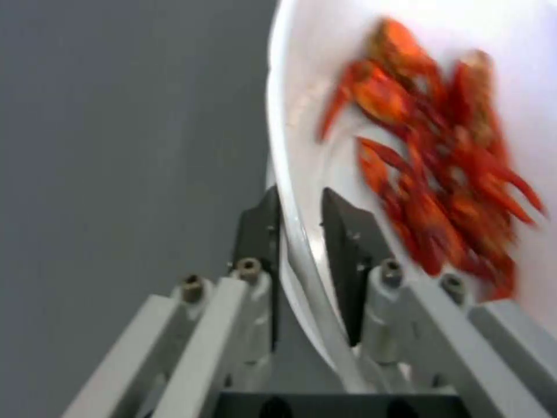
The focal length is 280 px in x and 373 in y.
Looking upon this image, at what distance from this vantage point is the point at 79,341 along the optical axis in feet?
0.438

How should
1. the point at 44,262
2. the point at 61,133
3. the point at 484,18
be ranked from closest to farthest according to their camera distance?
the point at 44,262
the point at 61,133
the point at 484,18

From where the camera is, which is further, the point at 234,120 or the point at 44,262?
the point at 234,120

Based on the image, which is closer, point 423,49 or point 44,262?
point 44,262

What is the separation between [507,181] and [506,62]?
0.197ft

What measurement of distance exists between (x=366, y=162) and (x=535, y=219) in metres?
0.106

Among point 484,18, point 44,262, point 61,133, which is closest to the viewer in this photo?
point 44,262

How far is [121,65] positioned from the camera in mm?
185

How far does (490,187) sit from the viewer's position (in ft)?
0.586

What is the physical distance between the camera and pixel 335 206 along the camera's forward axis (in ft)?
0.385

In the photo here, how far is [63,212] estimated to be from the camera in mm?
149

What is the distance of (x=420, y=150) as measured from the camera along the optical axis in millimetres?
195

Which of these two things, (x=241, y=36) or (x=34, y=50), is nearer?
(x=34, y=50)

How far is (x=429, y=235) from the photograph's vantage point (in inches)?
7.14

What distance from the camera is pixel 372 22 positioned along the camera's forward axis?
186mm

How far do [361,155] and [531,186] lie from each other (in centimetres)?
10.8

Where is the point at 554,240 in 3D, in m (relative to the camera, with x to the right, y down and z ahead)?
(0.164, 0.014, 0.166)

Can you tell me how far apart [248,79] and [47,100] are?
12.7 centimetres

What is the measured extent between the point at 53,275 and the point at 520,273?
26.7cm

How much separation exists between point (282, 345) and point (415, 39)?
17.5 centimetres

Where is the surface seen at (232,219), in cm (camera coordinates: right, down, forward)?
(-2.9, 0.5, 17.7)

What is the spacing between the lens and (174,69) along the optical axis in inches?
7.71

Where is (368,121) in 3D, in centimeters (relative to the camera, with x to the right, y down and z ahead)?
(6.2, -4.6, 19.5)
